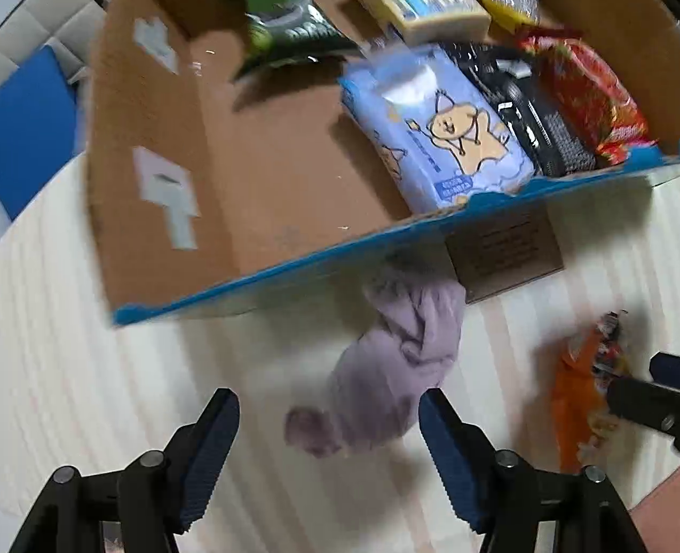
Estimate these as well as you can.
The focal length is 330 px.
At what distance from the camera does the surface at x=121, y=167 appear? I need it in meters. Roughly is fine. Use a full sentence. The surface at x=121, y=167 is at a depth of 0.10 m.
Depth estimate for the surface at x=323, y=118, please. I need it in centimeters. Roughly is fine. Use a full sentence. The distance from the camera to the surface at x=323, y=118 is 18 cm.
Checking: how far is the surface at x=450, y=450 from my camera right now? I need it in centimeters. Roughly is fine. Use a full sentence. The surface at x=450, y=450 has a depth from the camera of 7 cm.
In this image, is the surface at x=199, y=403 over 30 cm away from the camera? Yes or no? No.
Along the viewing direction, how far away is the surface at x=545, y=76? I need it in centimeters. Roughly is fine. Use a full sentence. The distance between the lens and the surface at x=545, y=76 is 15 cm.
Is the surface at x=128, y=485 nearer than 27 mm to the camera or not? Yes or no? No.
